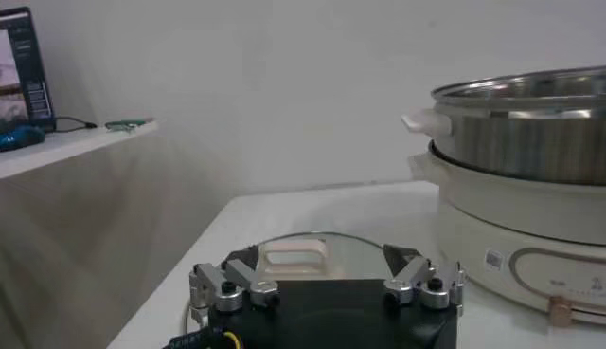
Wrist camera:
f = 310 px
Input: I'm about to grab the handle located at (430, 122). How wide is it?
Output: The breadth of the handle located at (430, 122) is about 51 millimeters.
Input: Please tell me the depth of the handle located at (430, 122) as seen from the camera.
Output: Relative to the camera, the handle located at (430, 122) sits at a depth of 351 millimeters.
